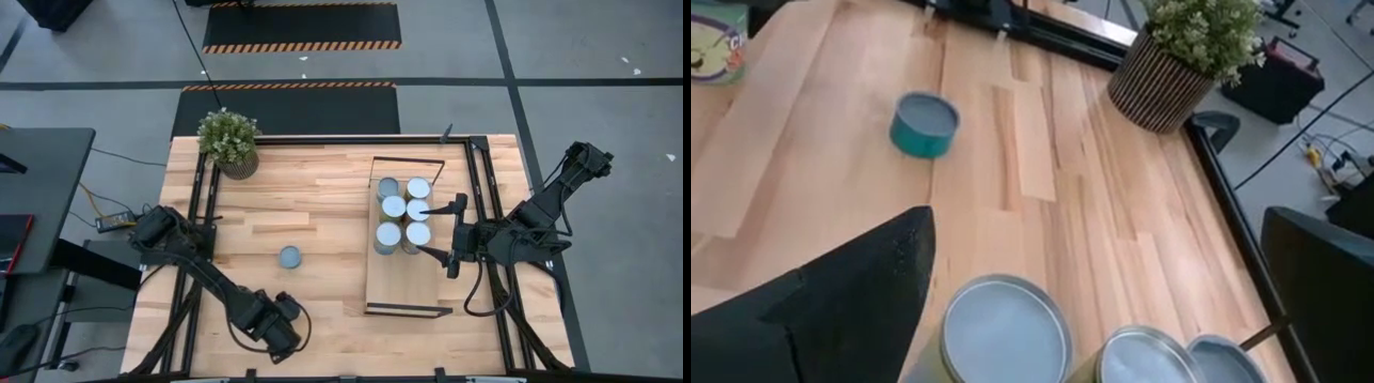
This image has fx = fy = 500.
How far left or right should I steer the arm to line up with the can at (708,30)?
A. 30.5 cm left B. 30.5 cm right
A
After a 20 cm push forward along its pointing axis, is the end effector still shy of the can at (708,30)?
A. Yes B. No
A
